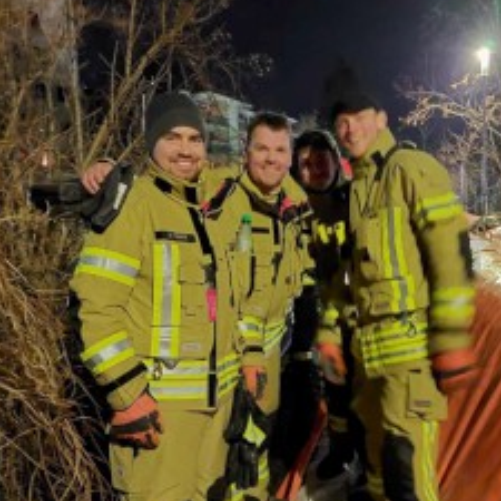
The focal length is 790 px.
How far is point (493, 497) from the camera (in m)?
2.727
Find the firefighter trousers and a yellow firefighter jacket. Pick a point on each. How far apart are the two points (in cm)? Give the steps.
Firefighter trousers: at (404, 470), depth ≈ 269.7 cm
Yellow firefighter jacket: at (161, 297), depth ≈ 263.1 cm
Difference in the image plane ≈ 100.8 cm
Depth difference = 269.7 − 263.1 = 6.6 cm
Total distance = √(difference in the image plane² + depth difference²) = √(100.8² + 6.6²) = 101.0 cm
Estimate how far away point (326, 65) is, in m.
2.415
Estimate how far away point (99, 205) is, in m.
2.529
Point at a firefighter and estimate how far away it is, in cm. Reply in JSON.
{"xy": [399, 330], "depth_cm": 262.8}
